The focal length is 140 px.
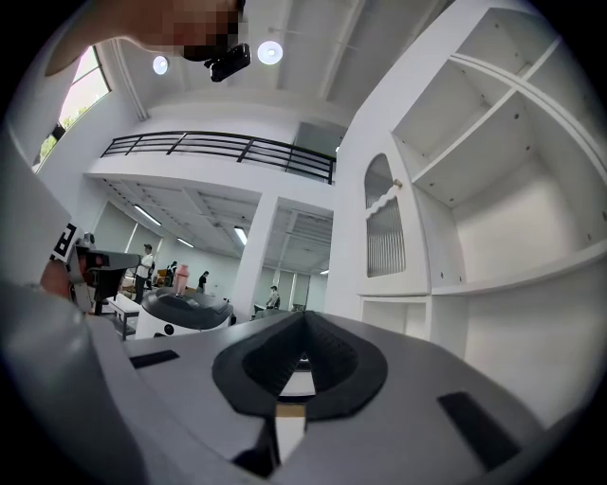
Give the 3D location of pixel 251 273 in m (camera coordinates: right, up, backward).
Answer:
(-0.554, -0.330, -1.420)

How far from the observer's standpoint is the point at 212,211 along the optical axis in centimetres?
287.9

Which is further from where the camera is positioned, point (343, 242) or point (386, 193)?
point (343, 242)

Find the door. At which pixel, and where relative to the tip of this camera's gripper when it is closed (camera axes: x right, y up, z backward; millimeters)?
[384,228], offset (276, 97, -343)

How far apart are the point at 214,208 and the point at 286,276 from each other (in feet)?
13.482

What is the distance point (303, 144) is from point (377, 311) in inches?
174.73

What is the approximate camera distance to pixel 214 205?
2.617 metres

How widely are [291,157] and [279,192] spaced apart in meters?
1.045

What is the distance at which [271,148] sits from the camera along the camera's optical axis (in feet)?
7.678

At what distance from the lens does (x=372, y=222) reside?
0.530m

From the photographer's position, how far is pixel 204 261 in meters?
5.684

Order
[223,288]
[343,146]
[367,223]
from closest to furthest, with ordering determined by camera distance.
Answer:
[367,223] → [343,146] → [223,288]

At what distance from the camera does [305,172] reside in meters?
2.300

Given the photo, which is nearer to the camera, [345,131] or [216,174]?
[216,174]

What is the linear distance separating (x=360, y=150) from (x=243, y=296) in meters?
1.994

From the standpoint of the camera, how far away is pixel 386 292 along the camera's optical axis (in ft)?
1.225

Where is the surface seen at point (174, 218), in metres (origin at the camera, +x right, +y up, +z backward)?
(-3.985, 0.709, -3.439)

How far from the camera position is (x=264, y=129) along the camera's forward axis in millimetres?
2796
